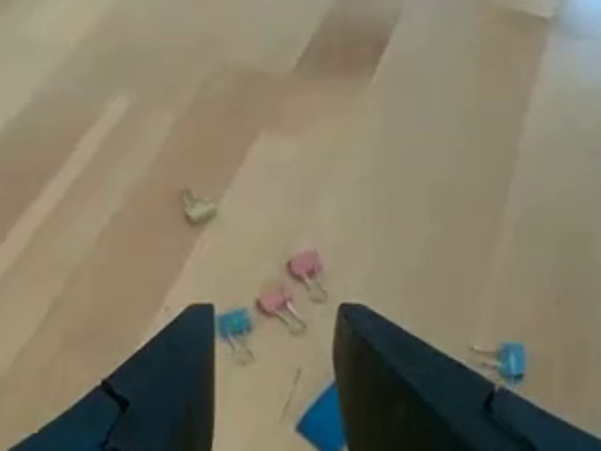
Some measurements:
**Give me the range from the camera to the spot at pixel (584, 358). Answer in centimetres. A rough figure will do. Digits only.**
31

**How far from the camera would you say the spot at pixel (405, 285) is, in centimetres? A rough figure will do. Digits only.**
33

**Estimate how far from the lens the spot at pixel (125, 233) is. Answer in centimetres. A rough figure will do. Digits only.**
33

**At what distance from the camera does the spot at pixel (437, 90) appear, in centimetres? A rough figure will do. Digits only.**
41

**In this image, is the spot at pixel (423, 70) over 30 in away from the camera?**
no

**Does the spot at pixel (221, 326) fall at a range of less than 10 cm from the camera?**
no

